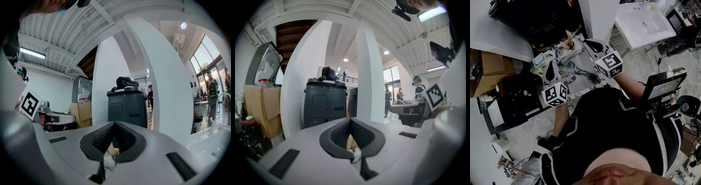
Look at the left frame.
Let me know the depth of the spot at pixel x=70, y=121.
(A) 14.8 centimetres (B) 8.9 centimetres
(A)
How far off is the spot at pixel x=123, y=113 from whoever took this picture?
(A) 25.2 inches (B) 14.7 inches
(A)
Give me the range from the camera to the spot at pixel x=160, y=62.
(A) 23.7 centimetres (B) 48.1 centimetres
(A)
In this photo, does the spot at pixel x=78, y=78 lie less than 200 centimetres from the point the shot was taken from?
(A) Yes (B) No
(A)
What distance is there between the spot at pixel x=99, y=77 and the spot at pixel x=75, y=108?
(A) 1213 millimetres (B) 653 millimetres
(B)
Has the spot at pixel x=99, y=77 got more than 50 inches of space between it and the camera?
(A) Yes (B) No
(B)
